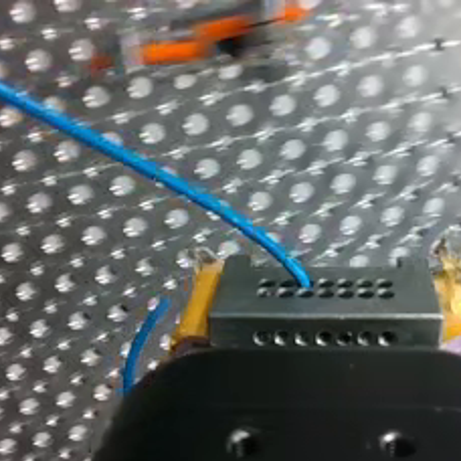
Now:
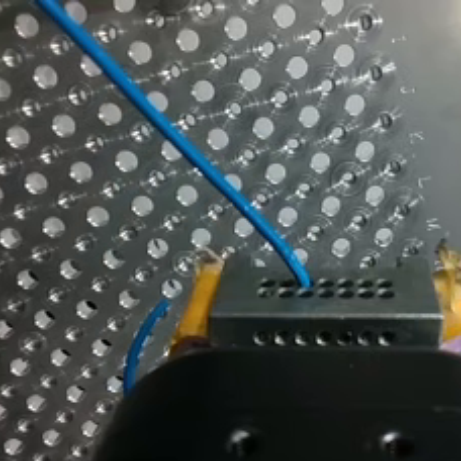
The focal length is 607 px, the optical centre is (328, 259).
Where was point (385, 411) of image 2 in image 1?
on the gripper
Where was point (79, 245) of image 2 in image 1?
[76, 261]
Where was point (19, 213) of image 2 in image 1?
[21, 230]
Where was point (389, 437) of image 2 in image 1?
on the gripper
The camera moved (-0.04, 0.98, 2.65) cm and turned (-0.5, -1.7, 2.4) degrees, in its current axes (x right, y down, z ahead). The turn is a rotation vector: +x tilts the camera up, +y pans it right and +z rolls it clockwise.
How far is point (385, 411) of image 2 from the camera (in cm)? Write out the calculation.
Match in image 1: it moves with the camera, so can't triangulate
Estimated depth ≈ 7.9 cm
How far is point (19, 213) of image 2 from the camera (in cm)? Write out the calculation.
Match in image 1: (21, 230)
Lens distortion: small
Corrected for the turn = (21, 230) rotated by (0.5, 1.7, -2.4) degrees = (42, 237)
Disparity in y = 237 − 213 = 24 px
Pixels from centre = 237 − 259 = -22 px
Depth = (focal length × move down − pixels from centre × move ahead) / disparity = (607 × 0.98 − (-22) × 2.65) / 24 = (594.86 − (-58.3)) / 24 = 653.16 / 24 = 27.2 cm
